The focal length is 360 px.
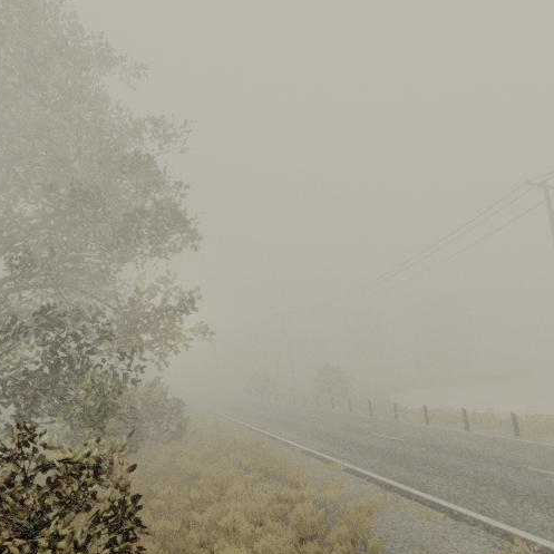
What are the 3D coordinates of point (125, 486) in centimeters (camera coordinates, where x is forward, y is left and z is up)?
(420, 187, -259)

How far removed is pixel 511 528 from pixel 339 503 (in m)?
3.94

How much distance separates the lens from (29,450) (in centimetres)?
1852

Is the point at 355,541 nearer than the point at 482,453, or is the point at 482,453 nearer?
the point at 355,541

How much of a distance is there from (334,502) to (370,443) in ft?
19.8

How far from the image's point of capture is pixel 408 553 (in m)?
6.59

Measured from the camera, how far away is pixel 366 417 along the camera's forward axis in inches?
883

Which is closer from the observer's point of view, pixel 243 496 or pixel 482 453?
pixel 243 496

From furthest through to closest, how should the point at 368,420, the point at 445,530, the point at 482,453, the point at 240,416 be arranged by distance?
the point at 240,416
the point at 368,420
the point at 482,453
the point at 445,530

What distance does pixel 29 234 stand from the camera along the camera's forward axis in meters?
13.5

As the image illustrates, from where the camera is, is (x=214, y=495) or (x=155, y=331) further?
(x=155, y=331)

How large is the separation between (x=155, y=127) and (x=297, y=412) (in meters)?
21.3

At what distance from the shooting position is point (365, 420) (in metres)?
20.9

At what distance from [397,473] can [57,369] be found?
1032 centimetres

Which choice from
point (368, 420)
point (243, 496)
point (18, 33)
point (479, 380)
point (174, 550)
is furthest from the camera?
point (479, 380)

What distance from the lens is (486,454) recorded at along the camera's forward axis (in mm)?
11871

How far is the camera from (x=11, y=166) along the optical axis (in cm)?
1414

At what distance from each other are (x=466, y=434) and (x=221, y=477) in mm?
11044

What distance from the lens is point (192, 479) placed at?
468 inches
